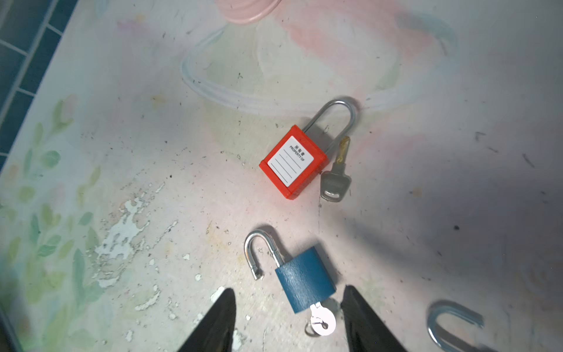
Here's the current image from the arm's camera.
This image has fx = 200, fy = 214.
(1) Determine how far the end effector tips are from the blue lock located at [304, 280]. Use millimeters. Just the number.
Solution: 63
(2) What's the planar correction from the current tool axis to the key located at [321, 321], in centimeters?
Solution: 2.8 right / 7.0 down
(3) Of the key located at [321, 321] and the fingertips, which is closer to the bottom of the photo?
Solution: the key located at [321, 321]
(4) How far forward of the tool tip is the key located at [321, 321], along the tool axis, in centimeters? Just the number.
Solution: 3.0
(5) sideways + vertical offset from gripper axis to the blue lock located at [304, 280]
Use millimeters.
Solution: 15 right / 43 down
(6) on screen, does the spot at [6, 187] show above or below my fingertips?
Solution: above
